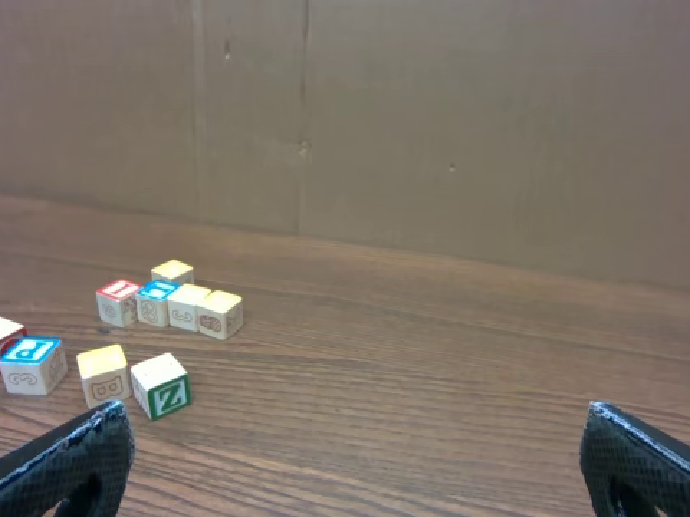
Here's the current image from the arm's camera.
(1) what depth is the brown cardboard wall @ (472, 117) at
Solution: roughly 54.8 cm
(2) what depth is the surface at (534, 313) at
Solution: roughly 50.6 cm
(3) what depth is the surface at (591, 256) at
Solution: roughly 58.8 cm
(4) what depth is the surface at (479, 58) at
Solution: roughly 52.1 cm
